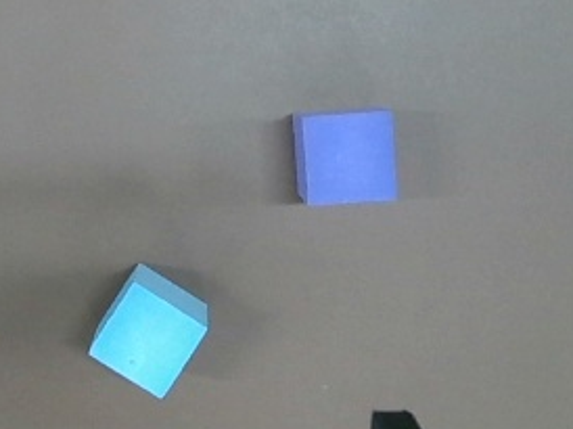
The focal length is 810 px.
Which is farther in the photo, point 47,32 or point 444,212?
point 444,212

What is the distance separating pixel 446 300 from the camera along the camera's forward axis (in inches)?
24.74

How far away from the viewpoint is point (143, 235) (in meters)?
0.595

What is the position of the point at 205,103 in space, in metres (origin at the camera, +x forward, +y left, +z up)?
(0.584, 0.059, 0.081)

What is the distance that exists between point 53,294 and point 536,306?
14.15 inches

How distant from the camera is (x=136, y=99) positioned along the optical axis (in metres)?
0.578

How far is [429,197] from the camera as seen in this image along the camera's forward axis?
0.614 m

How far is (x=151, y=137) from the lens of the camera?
58.4cm

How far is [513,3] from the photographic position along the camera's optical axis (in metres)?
0.597

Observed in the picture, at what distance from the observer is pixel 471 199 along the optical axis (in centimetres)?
61.8

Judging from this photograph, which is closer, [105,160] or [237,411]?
[105,160]

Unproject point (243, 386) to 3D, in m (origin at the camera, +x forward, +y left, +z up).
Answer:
(0.623, 0.034, -0.127)

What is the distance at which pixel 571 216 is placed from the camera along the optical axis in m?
0.628

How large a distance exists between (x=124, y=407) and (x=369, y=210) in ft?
0.770

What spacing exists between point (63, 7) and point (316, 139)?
206 millimetres

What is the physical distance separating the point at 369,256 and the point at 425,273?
4.4 centimetres

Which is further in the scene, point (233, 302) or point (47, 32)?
point (233, 302)

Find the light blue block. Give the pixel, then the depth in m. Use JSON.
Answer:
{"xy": [149, 329], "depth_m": 0.547}
